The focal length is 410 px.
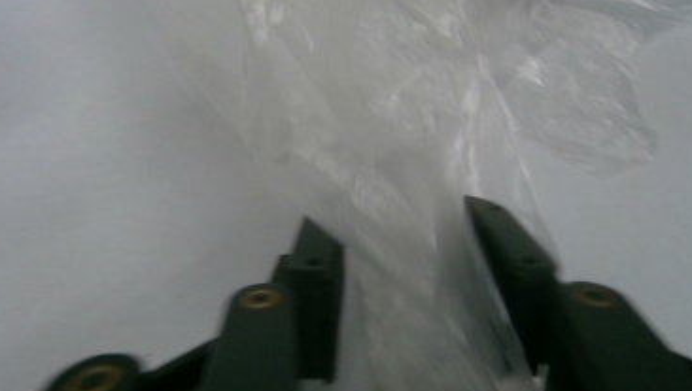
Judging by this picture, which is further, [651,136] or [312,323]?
[651,136]

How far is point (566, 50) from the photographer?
172 millimetres

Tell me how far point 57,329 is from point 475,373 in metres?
0.101

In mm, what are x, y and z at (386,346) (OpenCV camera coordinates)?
(9, 32, 85)

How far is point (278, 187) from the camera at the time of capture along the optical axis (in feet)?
0.351

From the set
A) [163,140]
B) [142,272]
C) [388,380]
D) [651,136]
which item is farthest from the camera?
[651,136]

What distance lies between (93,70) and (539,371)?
0.159 metres

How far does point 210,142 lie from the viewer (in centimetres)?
13.4

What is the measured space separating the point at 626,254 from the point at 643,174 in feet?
0.115

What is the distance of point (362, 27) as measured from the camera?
161 mm

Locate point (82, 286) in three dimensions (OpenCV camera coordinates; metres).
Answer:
(-0.070, 0.024, 0.110)

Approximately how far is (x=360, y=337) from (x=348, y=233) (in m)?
0.024

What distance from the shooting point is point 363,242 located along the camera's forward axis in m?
0.097

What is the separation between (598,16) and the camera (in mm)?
186

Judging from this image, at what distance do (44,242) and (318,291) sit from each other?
86 millimetres

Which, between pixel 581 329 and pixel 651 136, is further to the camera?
pixel 651 136

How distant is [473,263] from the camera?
3.77 inches

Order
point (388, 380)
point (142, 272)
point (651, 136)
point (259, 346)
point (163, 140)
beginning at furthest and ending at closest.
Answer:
1. point (651, 136)
2. point (163, 140)
3. point (142, 272)
4. point (388, 380)
5. point (259, 346)

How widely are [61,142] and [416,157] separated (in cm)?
10.9

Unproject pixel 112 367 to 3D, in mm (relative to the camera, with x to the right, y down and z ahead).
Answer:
(-35, 26, 61)

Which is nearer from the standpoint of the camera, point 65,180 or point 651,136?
point 65,180

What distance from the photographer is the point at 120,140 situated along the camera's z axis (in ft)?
0.431

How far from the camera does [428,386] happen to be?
81 millimetres
